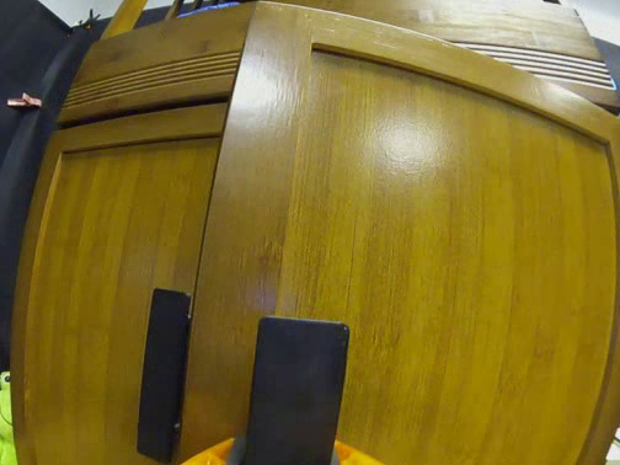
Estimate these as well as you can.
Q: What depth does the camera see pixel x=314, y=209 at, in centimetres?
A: 18.0 cm.
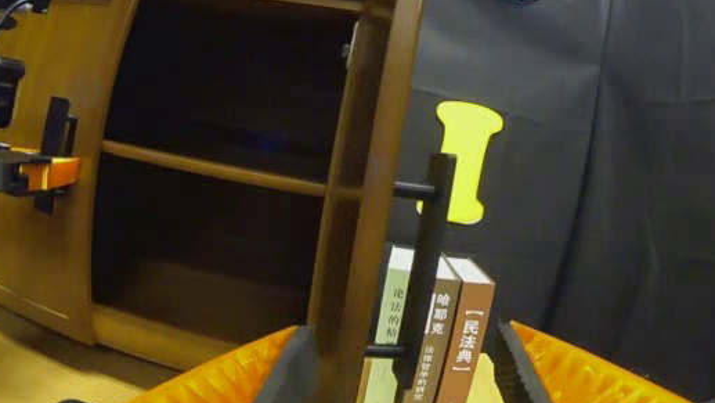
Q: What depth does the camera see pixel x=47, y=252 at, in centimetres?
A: 48.3 cm.
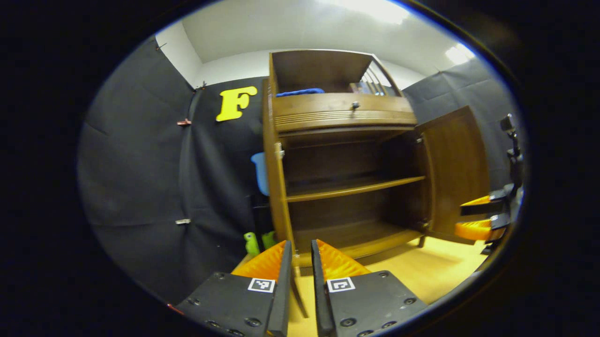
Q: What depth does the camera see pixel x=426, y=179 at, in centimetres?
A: 43.2 cm.
